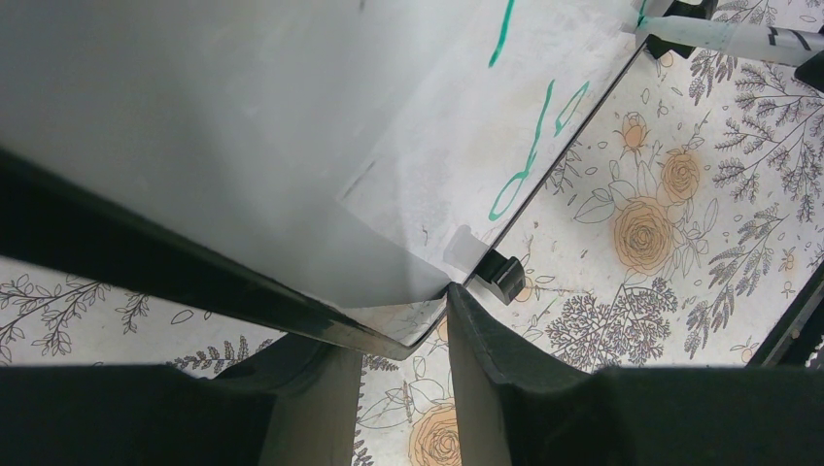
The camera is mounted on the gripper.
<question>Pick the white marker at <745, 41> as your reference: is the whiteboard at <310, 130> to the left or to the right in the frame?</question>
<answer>left</answer>
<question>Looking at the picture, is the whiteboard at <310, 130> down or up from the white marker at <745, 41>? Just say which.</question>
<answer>down</answer>
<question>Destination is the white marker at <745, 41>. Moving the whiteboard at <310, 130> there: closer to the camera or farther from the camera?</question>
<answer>farther</answer>
